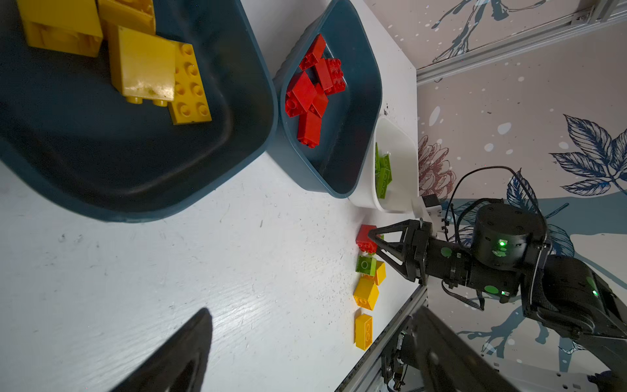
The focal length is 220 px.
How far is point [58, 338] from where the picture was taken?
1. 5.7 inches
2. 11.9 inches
1. 5.7 inches
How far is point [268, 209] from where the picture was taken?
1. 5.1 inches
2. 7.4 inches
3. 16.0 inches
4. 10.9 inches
4. 10.9 inches
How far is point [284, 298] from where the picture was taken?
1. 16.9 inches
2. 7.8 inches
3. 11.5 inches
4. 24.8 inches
3. 11.5 inches
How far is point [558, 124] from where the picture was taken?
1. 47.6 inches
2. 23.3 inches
2. 23.3 inches
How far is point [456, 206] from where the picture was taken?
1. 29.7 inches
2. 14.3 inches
1. 29.7 inches
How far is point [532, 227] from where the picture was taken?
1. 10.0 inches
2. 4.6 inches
1. 10.0 inches
